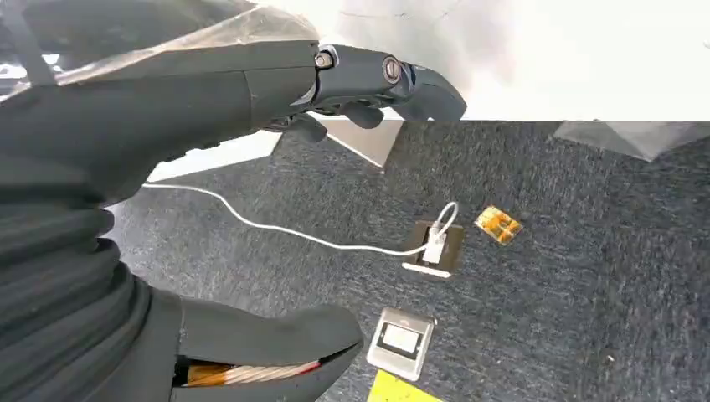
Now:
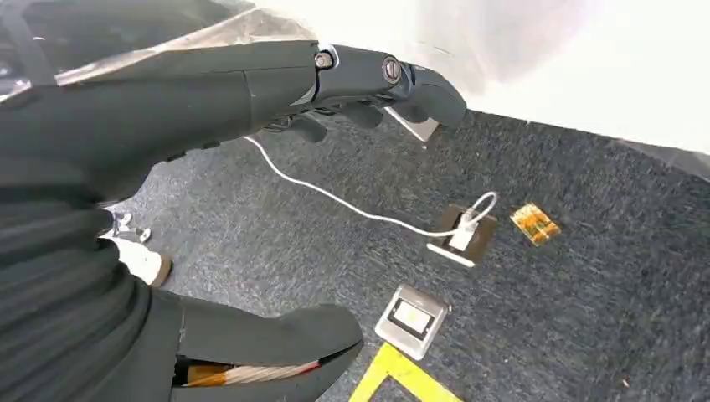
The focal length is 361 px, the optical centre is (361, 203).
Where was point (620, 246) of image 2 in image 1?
[578, 230]
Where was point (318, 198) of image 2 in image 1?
[289, 240]
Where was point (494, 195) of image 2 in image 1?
[455, 205]
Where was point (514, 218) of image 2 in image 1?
[478, 222]
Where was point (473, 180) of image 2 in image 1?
[434, 194]
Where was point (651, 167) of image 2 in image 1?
[588, 154]
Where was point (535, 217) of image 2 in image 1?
[497, 218]
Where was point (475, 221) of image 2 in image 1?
[442, 233]
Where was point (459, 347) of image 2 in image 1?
[451, 358]
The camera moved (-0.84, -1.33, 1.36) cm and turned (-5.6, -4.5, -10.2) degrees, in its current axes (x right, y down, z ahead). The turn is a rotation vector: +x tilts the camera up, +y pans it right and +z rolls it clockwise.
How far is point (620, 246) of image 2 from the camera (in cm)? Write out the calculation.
Same point in image 1: (578, 230)
Lens distortion: small
With the camera's turn undone = (578, 230) rotated by (5.6, 4.5, 10.2) degrees = (611, 238)
Shift in x = 611 - 620 = -9 px, too small to triangulate
Depth ~ 61.2 cm
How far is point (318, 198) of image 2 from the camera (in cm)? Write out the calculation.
Same point in image 1: (289, 240)
Lens distortion: small
With the camera's turn undone = (289, 240) rotated by (5.6, 4.5, 10.2) degrees = (316, 194)
Shift in y = 194 - 198 = -4 px, too small to triangulate
Depth ~ 97.7 cm
